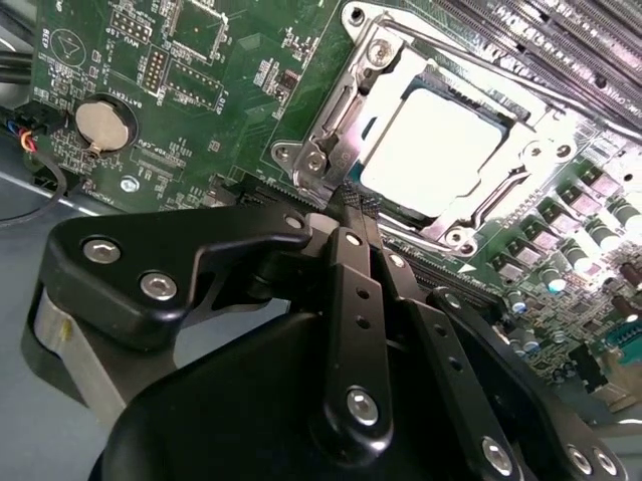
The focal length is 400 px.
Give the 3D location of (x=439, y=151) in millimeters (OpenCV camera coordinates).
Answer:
(44, -33, 147)

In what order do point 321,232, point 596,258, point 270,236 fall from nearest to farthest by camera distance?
point 270,236
point 321,232
point 596,258

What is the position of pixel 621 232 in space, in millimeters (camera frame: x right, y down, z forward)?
(130, -3, 171)

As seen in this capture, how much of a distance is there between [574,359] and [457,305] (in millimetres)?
150

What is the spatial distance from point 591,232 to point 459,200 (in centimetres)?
6.5

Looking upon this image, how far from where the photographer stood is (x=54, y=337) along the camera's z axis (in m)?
0.074

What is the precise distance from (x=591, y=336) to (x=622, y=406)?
0.035 meters

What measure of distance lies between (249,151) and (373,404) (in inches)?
4.75

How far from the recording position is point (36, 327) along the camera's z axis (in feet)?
0.251

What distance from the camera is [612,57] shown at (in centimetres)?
13.2

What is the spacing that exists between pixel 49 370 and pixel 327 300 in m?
0.058

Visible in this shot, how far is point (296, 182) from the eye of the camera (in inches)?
6.38

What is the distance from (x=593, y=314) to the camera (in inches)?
8.06

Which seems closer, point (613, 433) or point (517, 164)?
point (517, 164)

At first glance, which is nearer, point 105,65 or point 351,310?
point 351,310

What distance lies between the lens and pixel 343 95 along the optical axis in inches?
5.50

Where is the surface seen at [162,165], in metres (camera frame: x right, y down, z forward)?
(-0.067, -0.032, 0.166)

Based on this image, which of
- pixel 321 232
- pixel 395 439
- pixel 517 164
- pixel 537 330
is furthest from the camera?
pixel 537 330

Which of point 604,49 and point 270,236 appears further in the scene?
point 604,49

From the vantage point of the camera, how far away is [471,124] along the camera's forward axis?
14.1 cm

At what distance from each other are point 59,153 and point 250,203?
0.276ft

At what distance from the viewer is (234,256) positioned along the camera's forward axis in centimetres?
9.6

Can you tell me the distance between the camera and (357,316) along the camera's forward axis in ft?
0.273
